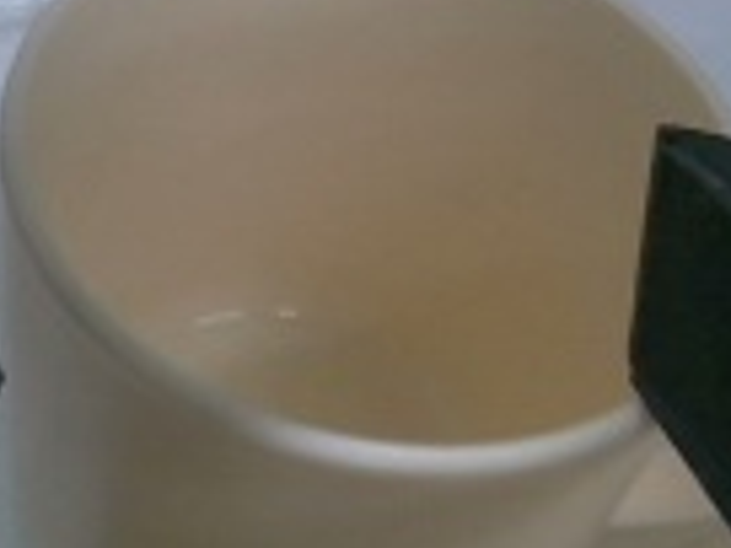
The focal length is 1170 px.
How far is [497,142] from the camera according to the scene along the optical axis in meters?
0.186

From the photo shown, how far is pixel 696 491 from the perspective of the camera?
0.779 ft

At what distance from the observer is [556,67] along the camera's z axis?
0.176 metres

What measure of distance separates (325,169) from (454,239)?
0.024 m

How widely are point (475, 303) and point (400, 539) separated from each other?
76 millimetres

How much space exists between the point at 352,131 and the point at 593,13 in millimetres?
44

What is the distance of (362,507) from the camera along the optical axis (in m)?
0.103

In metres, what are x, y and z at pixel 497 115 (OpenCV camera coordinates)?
(0.020, -0.025, 0.184)

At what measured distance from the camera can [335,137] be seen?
7.58 inches

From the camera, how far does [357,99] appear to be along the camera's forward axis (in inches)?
7.41

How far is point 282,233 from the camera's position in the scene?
0.203 m

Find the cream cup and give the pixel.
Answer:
(341, 325)

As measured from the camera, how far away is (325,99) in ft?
0.616

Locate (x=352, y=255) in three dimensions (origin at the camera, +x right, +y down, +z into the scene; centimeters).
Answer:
(-0.3, -0.4, 20.5)
